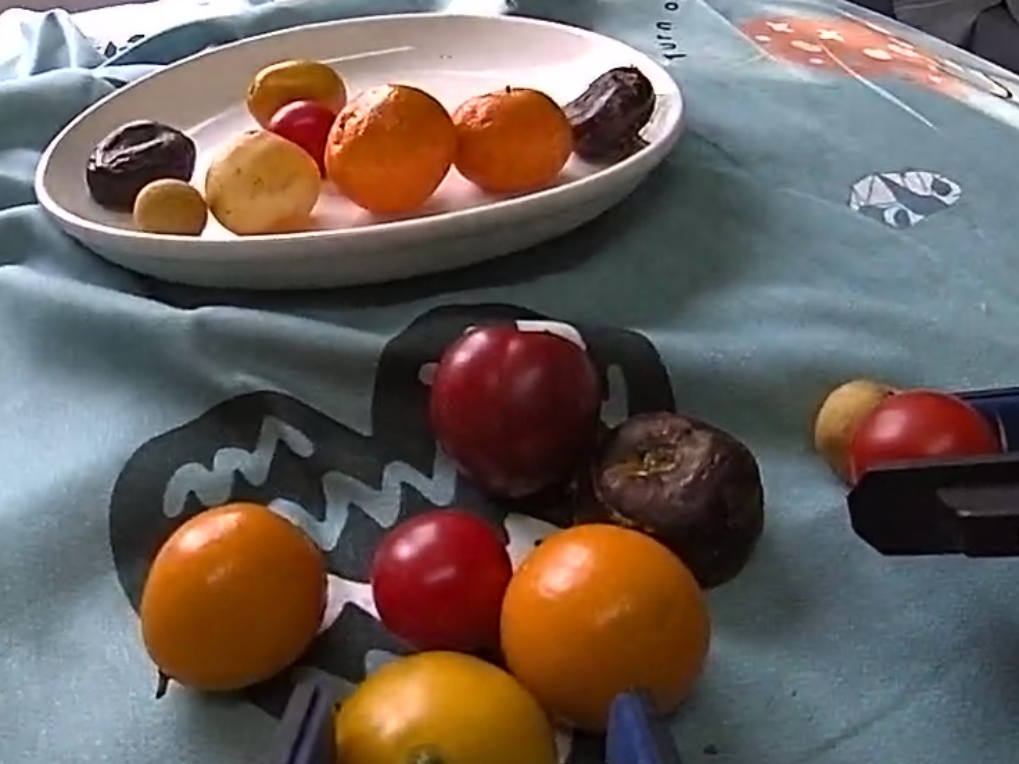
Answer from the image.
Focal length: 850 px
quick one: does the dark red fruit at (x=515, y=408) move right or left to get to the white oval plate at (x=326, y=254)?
Left

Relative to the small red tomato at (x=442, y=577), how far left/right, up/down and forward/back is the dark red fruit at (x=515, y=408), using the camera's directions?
Right by 15 mm, up by 34 mm, forward by 24 mm

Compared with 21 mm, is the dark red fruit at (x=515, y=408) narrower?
No

